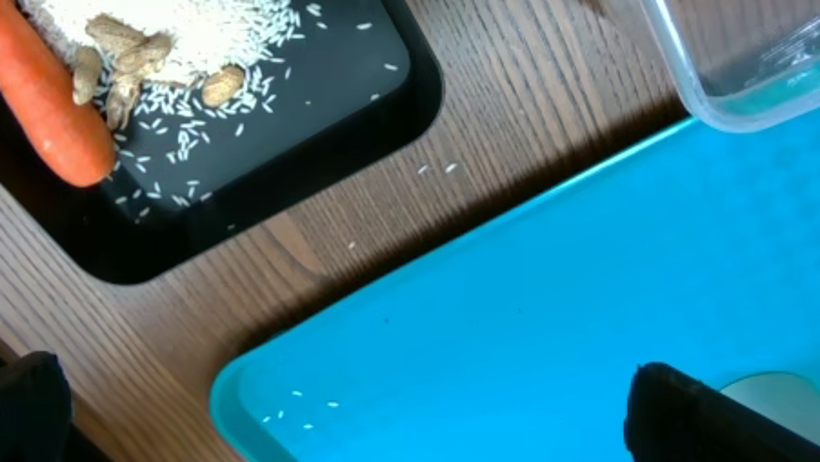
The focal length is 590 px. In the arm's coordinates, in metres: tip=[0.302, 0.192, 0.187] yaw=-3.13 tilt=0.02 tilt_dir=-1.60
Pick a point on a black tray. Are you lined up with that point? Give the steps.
Black tray: at (353, 108)
Spot straight below the gripper: (348, 69)
Gap right in the picture ≈ 0.003 m
Gap up in the picture ≈ -0.018 m
Picture right, in the arm's axes = (cos(yaw), sin(yaw)) = (cos(-3.13), sin(-3.13)) = (-1.000, -0.012)
Picture up, in the arm's axes = (-sin(yaw), cos(yaw)) = (0.012, -1.000)
Move = gap right × picture right + gap up × picture up = 0.003 × (-1.000, -0.012) + (-0.018) × (0.012, -1.000) = (-0.003, 0.018) m
Goal = tip + move = (0.302, 0.192) + (-0.003, 0.018) = (0.299, 0.210) m
Length of the move = √((-0.003)² + 0.018²) = 0.018 m
Lined up (within 0.02 m)? 0.018 < 0.02, so yes
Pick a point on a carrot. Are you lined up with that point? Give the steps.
Carrot: at (66, 131)
Spot straight below the gripper: (348, 69)
Gap right in the picture ≈ -0.122 m
Gap up in the picture ≈ -0.021 m
Picture right, in the arm's axes = (cos(yaw), sin(yaw)) = (cos(-3.13), sin(-3.13)) = (-1.000, -0.012)
Picture up, in the arm's axes = (-sin(yaw), cos(yaw)) = (0.012, -1.000)
Move = gap right × picture right + gap up × picture up = -0.122 × (-1.000, -0.012) + (-0.021) × (0.012, -1.000) = (0.122, 0.022) m
Goal = tip + move = (0.302, 0.192) + (0.122, 0.022) = (0.424, 0.214) m
Length of the move = √(0.122² + 0.022²) = 0.124 m
Lined up (within 0.02 m)? 0.124 ≥ 0.02, so no
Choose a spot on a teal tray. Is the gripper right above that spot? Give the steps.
Teal tray: at (720, 257)
Spot straight below the gripper: (348, 69)
Gap right in the picture ≈ 0.199 m
Gap up in the picture ≈ -0.099 m
Picture right, in the arm's axes = (cos(yaw), sin(yaw)) = (cos(-3.13), sin(-3.13)) = (-1.000, -0.012)
Picture up, in the arm's axes = (-sin(yaw), cos(yaw)) = (0.012, -1.000)
Move = gap right × picture right + gap up × picture up = 0.199 × (-1.000, -0.012) + (-0.099) × (0.012, -1.000) = (-0.200, 0.097) m
Goal = tip + move = (0.302, 0.192) + (-0.200, 0.097) = (0.102, 0.289) m
Length of the move = √((-0.200)² + 0.097²) = 0.222 m
Lined up (within 0.02 m)? 0.222 ≥ 0.02, so no
